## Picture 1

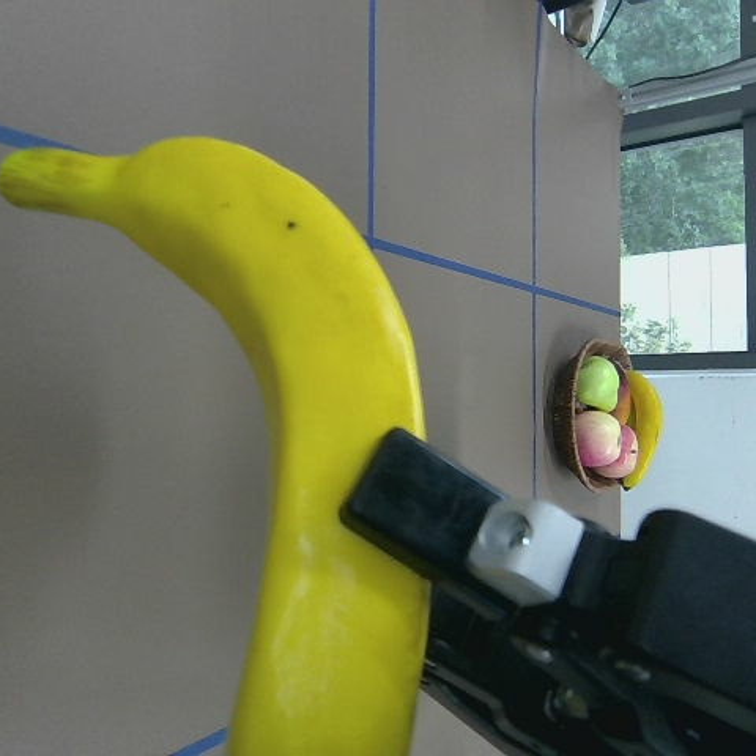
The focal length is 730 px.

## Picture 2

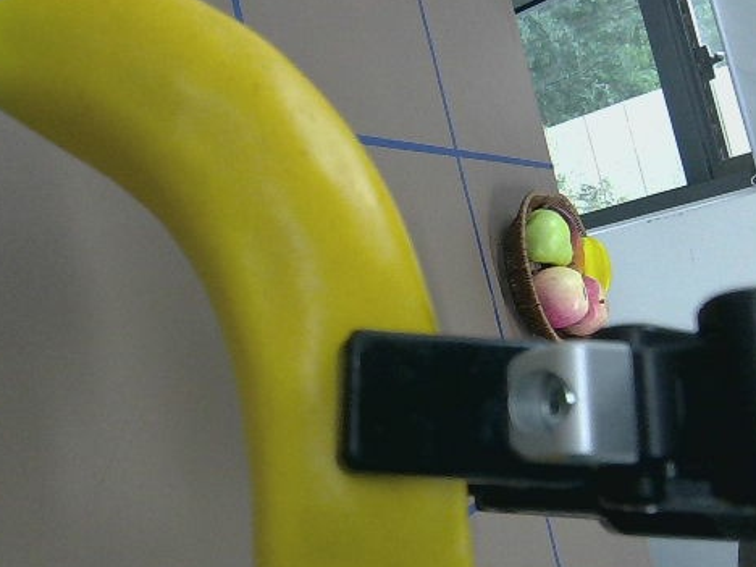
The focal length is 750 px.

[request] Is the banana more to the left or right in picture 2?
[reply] left
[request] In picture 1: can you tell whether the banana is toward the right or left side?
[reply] right
